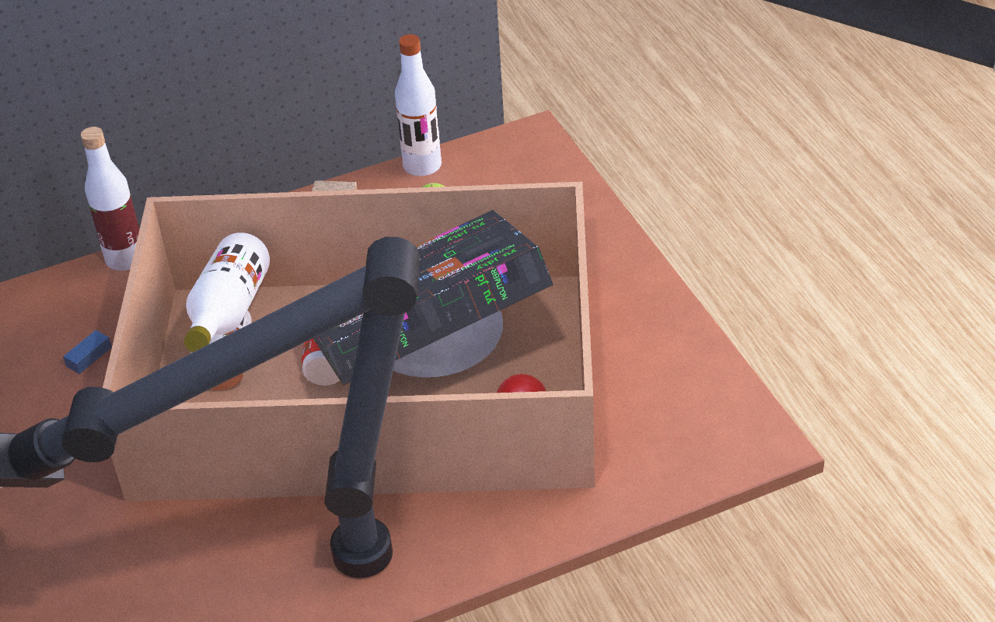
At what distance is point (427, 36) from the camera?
280.6 cm

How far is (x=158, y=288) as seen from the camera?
7.719ft

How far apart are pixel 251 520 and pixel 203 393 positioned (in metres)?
0.237

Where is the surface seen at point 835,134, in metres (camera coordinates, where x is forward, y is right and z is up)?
(3.736, 0.743, 0.387)

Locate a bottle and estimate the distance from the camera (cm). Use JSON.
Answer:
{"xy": [225, 288], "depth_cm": 217.8}

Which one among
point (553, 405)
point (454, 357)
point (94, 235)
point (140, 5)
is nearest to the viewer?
point (553, 405)

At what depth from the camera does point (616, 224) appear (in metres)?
2.511

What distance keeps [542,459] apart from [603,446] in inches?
4.64

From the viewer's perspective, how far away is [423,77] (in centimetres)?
251.0

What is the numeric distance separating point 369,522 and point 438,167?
764 millimetres

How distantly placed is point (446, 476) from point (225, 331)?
0.343m

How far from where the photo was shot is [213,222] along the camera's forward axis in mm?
2362

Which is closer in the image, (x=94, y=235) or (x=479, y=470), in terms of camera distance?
(x=479, y=470)

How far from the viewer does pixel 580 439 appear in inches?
82.23

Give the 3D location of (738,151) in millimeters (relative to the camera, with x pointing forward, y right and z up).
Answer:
(3713, 526, 349)

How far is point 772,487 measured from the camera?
7.077 feet

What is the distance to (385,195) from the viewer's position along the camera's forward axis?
2.327 m

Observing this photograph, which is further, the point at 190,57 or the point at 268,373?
the point at 190,57
